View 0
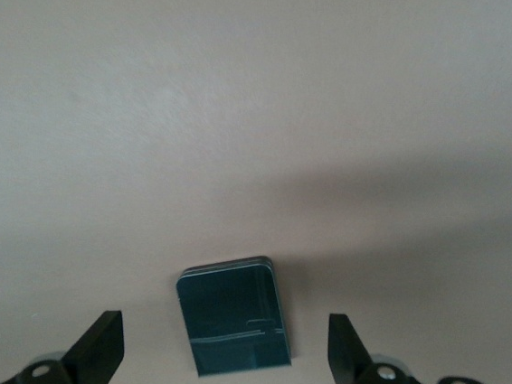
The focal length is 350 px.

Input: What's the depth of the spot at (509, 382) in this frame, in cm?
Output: 26.7 cm
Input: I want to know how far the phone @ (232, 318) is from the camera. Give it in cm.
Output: 25.8 cm
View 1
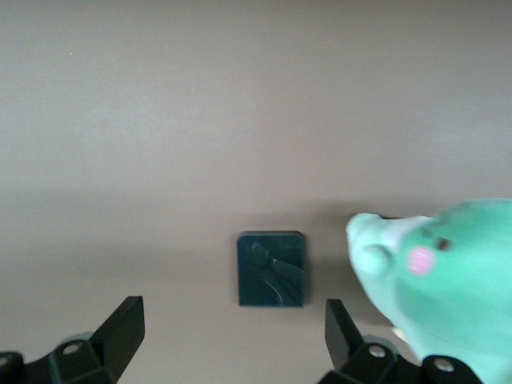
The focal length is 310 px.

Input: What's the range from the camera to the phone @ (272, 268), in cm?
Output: 34.3 cm
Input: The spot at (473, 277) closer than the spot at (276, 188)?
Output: yes
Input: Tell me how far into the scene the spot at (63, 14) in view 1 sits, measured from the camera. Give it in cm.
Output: 34.3 cm
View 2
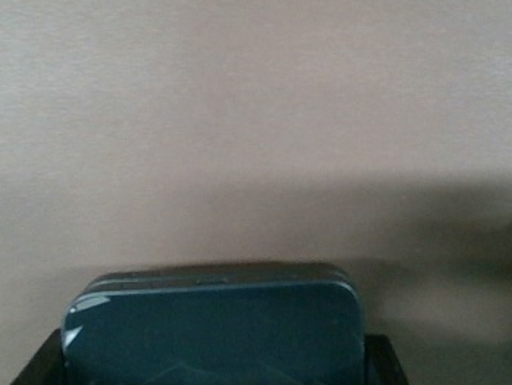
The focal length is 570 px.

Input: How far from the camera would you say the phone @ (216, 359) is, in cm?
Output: 14.0 cm
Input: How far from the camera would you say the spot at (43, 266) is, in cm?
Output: 17.4 cm
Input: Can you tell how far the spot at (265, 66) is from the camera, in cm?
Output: 16.9 cm
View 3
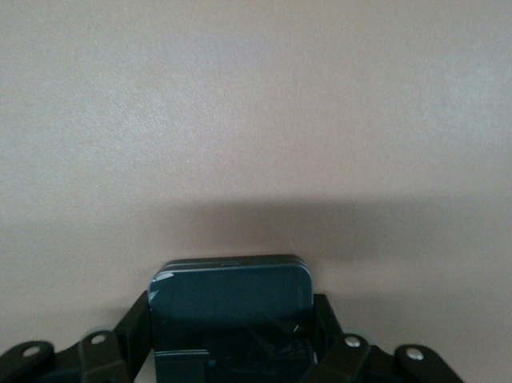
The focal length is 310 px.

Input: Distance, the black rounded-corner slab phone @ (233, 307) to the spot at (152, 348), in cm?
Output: 4.6 cm
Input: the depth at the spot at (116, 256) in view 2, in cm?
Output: 17.4 cm
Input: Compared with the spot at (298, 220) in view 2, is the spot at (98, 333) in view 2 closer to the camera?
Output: yes
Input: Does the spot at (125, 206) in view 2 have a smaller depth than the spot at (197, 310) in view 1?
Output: yes
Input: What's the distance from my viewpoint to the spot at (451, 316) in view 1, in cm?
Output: 17.0 cm
